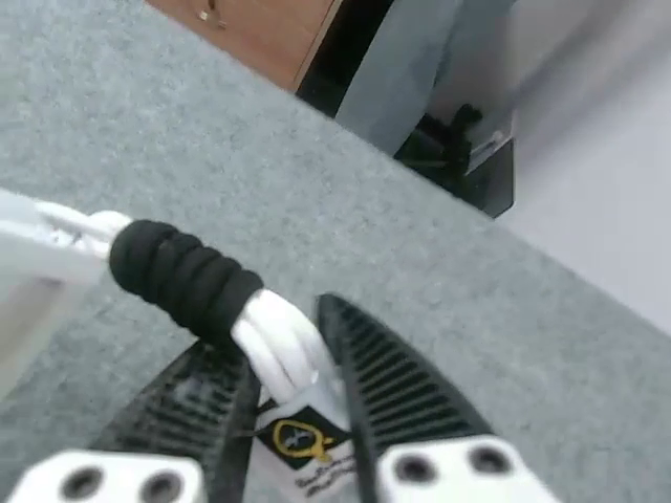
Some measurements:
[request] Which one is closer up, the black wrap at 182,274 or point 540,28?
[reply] black wrap at 182,274
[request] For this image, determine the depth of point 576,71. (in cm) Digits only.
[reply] 112.9
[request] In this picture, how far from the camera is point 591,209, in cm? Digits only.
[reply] 82.5
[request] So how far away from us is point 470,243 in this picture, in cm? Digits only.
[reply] 43.7
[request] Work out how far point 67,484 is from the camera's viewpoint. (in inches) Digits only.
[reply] 2.6
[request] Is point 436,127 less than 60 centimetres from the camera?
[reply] No.
